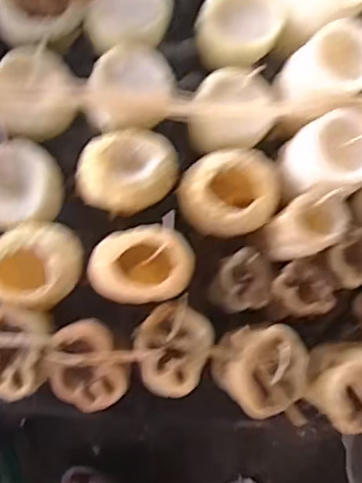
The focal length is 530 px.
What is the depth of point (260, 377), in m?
0.41
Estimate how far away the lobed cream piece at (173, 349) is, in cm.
43.8
